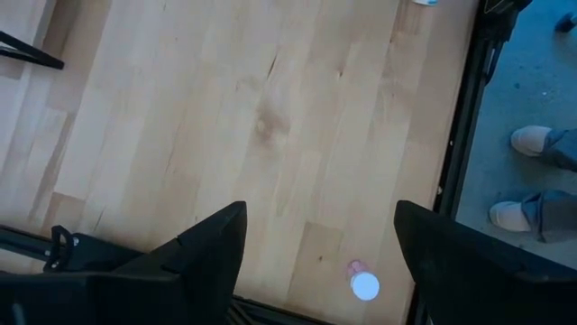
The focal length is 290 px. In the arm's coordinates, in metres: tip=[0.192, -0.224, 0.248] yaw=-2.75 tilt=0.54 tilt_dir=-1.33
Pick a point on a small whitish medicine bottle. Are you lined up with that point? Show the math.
Small whitish medicine bottle: pixel (365, 285)
Going straight down, the gripper lands at: (281, 218)
Offset right in the image ≈ 0.082 m
Offset up in the image ≈ -0.069 m
Image right, in the arm's axes = (cos(yaw), sin(yaw)) = (cos(-2.75), sin(-2.75)) = (-0.924, -0.382)
Image up, in the arm's axes = (-sin(yaw), cos(yaw)) = (0.382, -0.924)
Move = offset right · image right + offset up · image up = 0.082 · (-0.924, -0.382) + (-0.069) · (0.382, -0.924) = (-0.102, 0.032) m
Target = tip + move = (0.192, -0.224) + (-0.102, 0.032) = (0.090, -0.192) m
Length of the move = √((-0.102)² + 0.032²) = 0.107 m
Lined up (within 0.02 m)? 0.107 ≥ 0.02, so no
